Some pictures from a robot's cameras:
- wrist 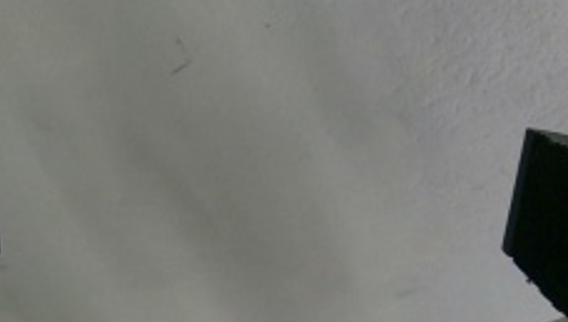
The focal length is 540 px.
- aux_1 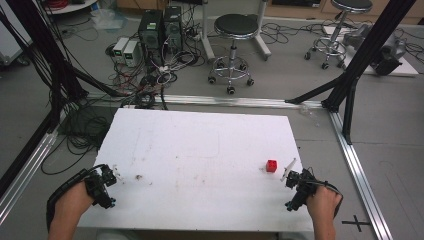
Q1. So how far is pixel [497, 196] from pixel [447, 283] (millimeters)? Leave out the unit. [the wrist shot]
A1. 26

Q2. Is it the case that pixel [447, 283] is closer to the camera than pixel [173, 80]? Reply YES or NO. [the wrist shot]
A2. NO

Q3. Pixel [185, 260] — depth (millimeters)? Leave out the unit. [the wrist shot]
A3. 141

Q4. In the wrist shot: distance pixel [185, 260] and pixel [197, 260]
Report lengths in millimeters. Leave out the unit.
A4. 3

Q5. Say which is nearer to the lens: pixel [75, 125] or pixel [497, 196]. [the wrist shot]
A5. pixel [75, 125]

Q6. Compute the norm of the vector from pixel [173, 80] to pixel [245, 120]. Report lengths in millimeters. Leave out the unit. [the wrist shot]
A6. 20

